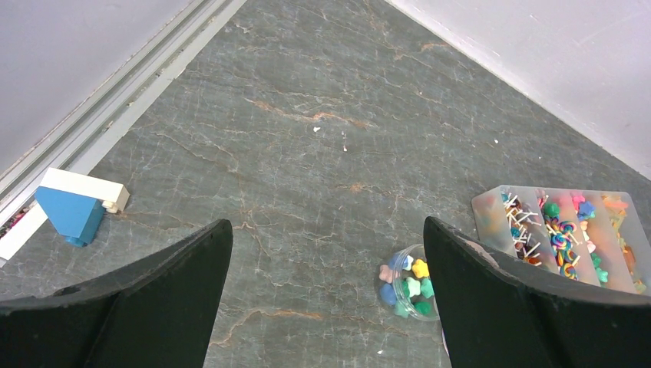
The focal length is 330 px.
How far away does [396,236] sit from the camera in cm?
43.8

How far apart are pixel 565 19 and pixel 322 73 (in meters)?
0.417

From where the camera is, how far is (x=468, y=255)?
10.1cm

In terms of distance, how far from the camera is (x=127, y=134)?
368 mm

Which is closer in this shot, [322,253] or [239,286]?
[239,286]

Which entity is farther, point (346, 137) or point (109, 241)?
point (346, 137)

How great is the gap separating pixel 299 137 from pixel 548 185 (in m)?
0.446

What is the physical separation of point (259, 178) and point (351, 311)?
7.53 inches

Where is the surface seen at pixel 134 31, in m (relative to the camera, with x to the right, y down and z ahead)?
(-0.241, -0.190, 0.404)

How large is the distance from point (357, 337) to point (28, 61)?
42.9 cm

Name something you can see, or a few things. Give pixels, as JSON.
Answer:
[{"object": "small clear jar", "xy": [411, 287]}]

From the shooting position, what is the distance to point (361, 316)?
38.5cm

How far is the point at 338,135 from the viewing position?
1.517ft

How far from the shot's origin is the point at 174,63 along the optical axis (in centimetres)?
41.9

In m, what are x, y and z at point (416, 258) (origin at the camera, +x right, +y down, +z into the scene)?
(0.106, 0.091, 0.410)

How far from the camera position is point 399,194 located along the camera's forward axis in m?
0.462

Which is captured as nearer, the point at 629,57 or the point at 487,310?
the point at 487,310

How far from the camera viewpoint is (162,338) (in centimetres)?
8.8
